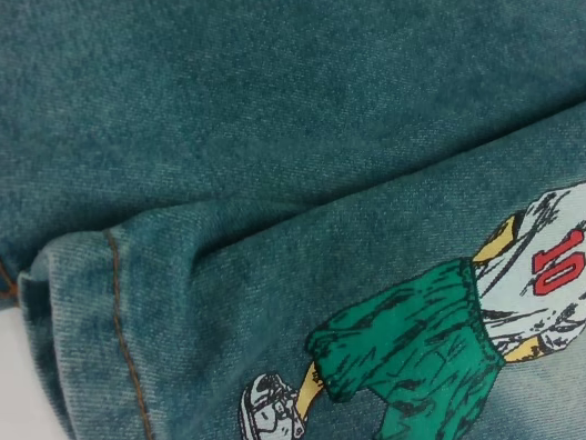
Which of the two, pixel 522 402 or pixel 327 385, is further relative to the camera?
pixel 522 402

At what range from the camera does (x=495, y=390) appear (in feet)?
0.709

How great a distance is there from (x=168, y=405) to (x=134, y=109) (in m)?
0.077

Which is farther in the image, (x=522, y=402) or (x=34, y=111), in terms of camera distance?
(x=522, y=402)

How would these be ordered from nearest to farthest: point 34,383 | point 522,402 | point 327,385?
point 34,383
point 327,385
point 522,402

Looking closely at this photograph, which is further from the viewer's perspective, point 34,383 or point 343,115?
point 343,115

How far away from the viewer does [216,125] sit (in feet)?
0.621

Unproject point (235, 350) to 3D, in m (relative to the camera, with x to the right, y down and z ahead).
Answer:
(-0.015, 0.034, 0.173)

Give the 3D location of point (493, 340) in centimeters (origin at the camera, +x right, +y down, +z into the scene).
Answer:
(6.3, 3.8, 21.6)

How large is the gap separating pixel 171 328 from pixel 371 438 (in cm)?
7.2

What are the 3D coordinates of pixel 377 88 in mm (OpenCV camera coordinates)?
(26, -41, 212)

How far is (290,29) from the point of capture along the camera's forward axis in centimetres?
20.3

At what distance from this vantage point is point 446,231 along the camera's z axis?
193mm

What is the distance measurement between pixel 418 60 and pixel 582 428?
5.23 inches

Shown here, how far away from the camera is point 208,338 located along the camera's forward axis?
0.169 m

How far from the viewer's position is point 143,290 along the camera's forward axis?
0.159 meters

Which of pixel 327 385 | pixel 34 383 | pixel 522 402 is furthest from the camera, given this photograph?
pixel 522 402

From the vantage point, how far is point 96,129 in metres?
0.174

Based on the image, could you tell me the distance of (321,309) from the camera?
186 millimetres

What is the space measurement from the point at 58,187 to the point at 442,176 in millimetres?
103

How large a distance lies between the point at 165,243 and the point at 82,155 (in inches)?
1.27

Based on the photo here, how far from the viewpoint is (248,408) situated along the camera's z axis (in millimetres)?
180
